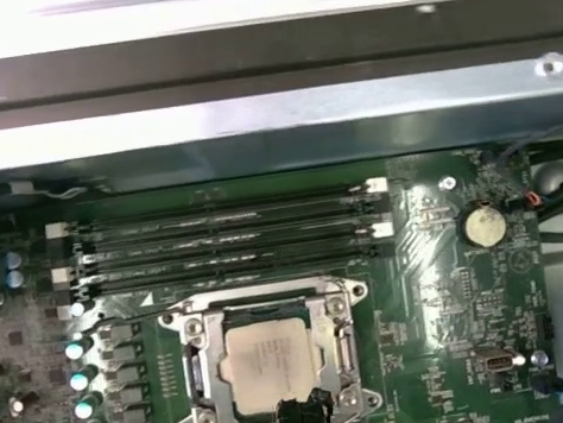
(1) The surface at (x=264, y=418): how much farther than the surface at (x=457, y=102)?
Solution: 137 mm
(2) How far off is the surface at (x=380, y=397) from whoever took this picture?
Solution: 232 mm
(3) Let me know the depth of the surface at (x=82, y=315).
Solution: 227 mm
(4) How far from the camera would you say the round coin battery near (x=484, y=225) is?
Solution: 234 mm
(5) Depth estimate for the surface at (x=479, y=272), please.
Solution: 239 mm
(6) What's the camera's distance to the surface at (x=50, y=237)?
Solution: 211 mm
